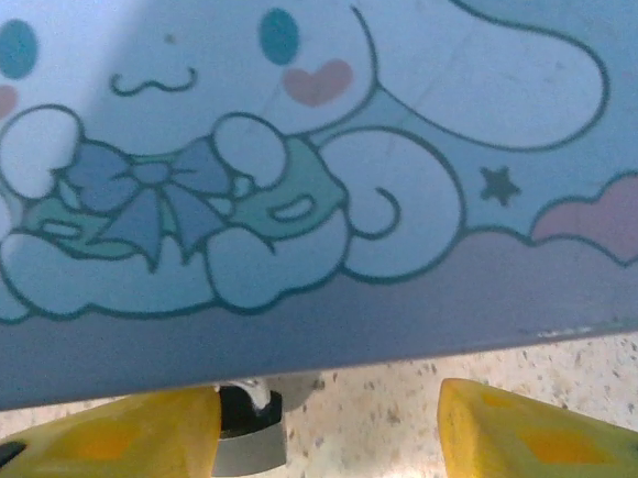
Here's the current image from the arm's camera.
### What's the as-the-crow-flies distance from pixel 226,463 to pixel 245,279 (metres)? A rough figure will do.
roughly 0.07 meters

### I'm trying to figure out how much farther back pixel 226,463 is than pixel 609,299. Any idea (metres)? A rough figure will do.
roughly 0.05 meters

### Compared to pixel 519,267, how much farther from the lens is pixel 161,397 (metres)? A rough figure will do.
roughly 0.03 meters

